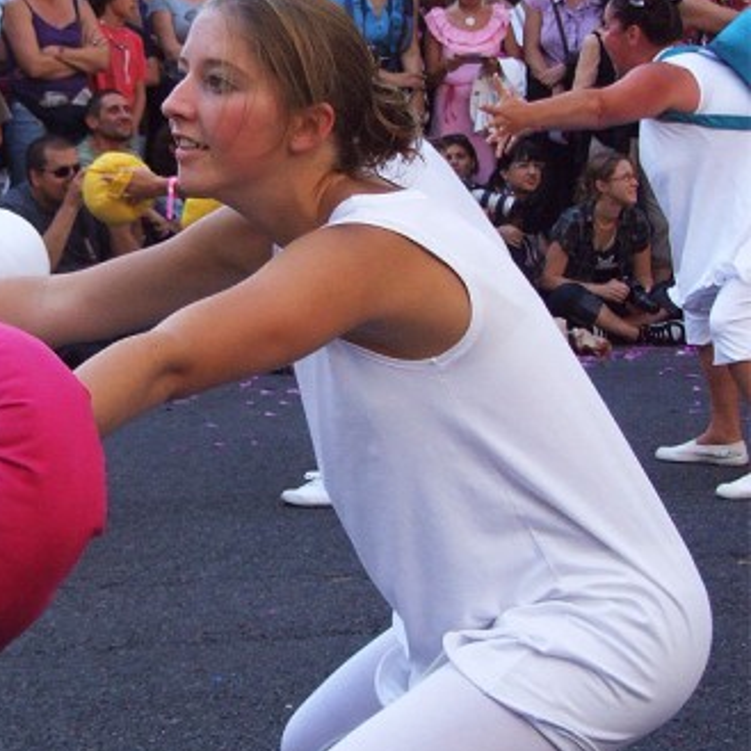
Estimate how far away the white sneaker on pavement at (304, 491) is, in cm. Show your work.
Edge pixels: (280, 498), (330, 498)
True size ≈ 18.4 cm
Size in pixels = 330 − 280 = 50 px
Focal length ≈ 1990 px
Distance = focal length × true size / size in pixels = 1990 × 18.4 / 50 = 732.3 cm
